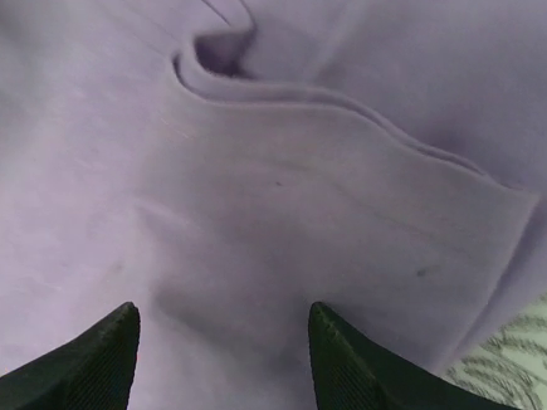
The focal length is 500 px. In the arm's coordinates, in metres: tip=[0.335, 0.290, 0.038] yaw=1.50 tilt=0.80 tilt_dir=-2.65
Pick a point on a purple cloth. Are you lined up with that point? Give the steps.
Purple cloth: at (107, 171)
Where the gripper would land if lowered vertically: (236, 304)
Gap right in the image ~ -0.052 m
Gap up in the image ~ 0.040 m
Image right, in the arm's axes = (cos(yaw), sin(yaw)) = (cos(1.50), sin(1.50)) = (0.071, 0.997)
Image up, in the arm's axes = (-sin(yaw), cos(yaw)) = (-0.997, 0.071)
Move = gap right * image right + gap up * image up = -0.052 * (0.071, 0.997) + 0.040 * (-0.997, 0.071) = (-0.044, -0.049) m
New position = tip + move = (0.335, 0.290) + (-0.044, -0.049) = (0.291, 0.241) m
Length of the move = sqrt((-0.044)**2 + (-0.049)**2) = 0.066 m
Lined up (within 0.02 m)? 0.066 >= 0.02, so no
